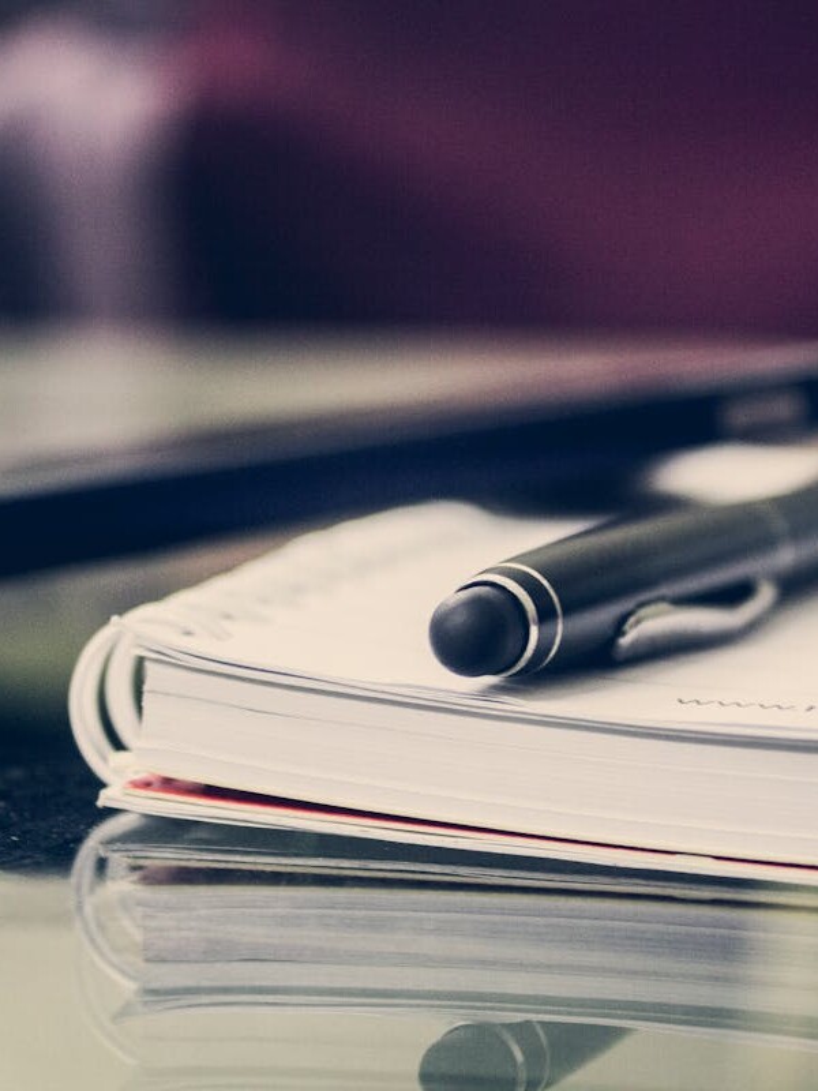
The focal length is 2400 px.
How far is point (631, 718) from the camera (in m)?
0.199
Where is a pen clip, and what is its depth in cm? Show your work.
Location: (690, 623)
Endpoints: (614, 644), (777, 599)
Apparent size = sqrt((777 - 614)^2 + (644 - 599)^2) = 169 px
Actual size: about 1.5 cm
Distance from the camera = focal length * actual size / apparent size = 2400 * 1.5 / 169 = 21.3 cm
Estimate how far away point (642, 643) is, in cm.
21.3
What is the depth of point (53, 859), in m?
0.210
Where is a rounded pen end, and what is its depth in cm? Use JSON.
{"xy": [479, 632], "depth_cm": 19.9}
